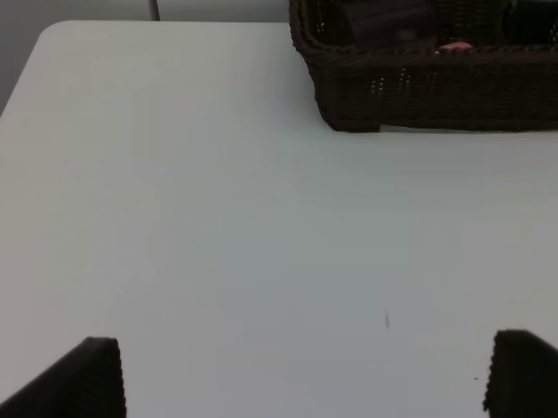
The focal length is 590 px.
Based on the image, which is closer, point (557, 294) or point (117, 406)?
point (117, 406)

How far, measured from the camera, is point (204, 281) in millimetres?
450

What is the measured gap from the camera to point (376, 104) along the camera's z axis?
0.53 meters

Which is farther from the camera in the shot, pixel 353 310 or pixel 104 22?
pixel 104 22

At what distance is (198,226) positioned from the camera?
0.48 meters

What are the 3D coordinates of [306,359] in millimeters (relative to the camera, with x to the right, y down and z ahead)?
(19, 104, 407)

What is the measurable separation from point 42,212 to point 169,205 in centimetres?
10.5

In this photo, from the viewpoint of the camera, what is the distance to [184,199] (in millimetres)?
504

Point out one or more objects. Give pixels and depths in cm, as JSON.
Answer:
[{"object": "dark basket", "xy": [439, 81], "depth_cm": 49.9}]

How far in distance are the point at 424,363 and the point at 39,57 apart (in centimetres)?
50.3

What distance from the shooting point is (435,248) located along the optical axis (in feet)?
1.54

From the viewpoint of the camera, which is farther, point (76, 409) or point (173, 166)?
point (173, 166)

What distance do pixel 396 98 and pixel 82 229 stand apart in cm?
28.9

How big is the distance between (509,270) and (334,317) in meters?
0.14

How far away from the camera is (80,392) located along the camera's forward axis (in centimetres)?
9.8

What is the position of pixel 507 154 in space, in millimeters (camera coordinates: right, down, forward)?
(208, -50, 537)

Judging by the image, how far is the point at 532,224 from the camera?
48.4cm

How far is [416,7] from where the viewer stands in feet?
1.83
